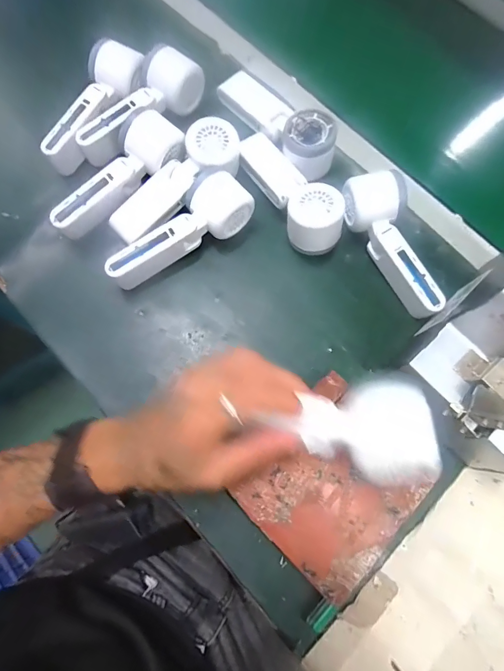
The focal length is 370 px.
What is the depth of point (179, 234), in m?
0.37
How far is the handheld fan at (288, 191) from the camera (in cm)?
40.9
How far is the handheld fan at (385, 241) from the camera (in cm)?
39.2
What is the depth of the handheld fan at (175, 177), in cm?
41.2
